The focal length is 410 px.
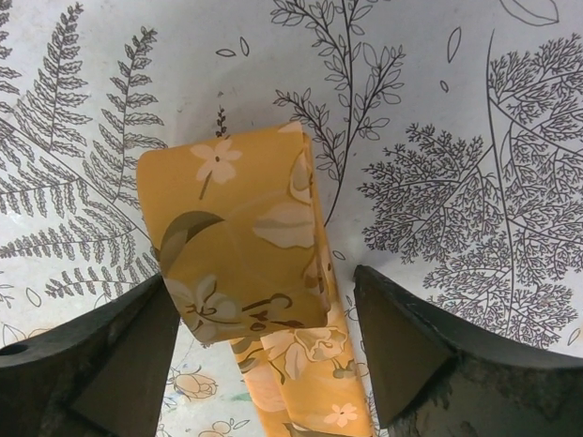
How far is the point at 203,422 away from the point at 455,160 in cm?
16.1

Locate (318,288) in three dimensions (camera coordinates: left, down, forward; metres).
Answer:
(-0.007, 0.018, 0.102)

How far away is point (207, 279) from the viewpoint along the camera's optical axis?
3.95 inches

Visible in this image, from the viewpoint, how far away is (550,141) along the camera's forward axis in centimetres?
13.2

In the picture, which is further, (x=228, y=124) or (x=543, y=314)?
(x=543, y=314)

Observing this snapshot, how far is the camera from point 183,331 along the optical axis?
163mm

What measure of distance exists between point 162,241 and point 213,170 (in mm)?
21

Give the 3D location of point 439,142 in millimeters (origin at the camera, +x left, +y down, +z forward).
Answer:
(-46, -24, 130)

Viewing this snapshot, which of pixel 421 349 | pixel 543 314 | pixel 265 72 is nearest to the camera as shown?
pixel 421 349

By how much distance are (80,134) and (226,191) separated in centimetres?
6.0

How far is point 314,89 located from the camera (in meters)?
0.119

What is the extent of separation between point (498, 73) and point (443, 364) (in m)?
0.089

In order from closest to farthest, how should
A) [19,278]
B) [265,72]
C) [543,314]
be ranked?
1. [265,72]
2. [19,278]
3. [543,314]

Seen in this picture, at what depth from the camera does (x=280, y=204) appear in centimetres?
9.4

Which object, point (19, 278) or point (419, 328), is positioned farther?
point (19, 278)

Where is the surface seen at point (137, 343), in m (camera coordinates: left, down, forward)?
(0.038, 0.031, 0.098)

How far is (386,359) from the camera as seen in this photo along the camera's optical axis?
0.111 metres

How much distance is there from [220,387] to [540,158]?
15.4 centimetres

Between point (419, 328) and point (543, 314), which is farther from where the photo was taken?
point (543, 314)

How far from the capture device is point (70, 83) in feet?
0.375

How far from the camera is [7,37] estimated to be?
0.107 metres

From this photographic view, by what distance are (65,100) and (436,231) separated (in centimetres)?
12.7

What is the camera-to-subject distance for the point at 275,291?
0.335 feet
